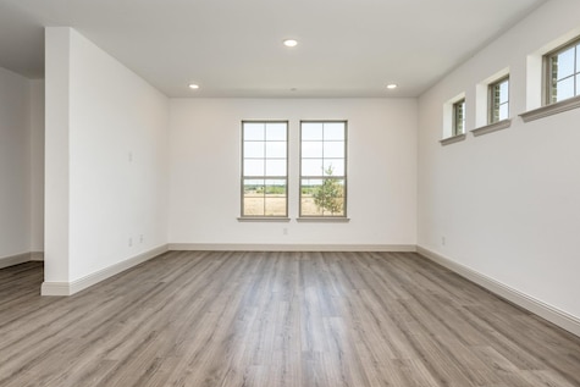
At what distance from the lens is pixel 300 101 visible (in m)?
5.82

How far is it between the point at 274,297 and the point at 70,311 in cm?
184

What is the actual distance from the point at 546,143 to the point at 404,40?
1753mm

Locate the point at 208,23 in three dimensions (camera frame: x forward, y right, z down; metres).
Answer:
(3.10, -0.81, -1.68)

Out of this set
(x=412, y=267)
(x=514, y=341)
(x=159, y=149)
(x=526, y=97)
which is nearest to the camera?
(x=514, y=341)

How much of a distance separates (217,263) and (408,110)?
4305mm

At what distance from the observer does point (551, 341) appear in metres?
2.26

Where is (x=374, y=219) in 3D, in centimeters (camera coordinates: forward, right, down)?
(580, 157, 47)

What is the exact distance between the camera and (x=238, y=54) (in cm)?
382

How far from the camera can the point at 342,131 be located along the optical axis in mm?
5891

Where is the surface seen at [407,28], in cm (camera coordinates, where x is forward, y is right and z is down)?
(318, 120, -169)

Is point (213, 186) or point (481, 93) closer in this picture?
point (481, 93)

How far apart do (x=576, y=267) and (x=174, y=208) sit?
561 centimetres

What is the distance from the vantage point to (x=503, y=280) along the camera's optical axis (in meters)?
3.24

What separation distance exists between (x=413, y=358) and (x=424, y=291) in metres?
1.57

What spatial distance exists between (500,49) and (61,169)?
480 centimetres

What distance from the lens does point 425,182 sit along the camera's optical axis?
5.40 meters

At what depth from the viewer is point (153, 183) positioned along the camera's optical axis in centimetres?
529

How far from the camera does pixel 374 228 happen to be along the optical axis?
5.81m

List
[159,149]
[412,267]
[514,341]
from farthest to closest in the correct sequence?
[159,149] → [412,267] → [514,341]

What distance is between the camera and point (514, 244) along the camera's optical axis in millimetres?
3087

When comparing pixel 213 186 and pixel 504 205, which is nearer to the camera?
pixel 504 205

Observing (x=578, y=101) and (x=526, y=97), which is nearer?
(x=578, y=101)
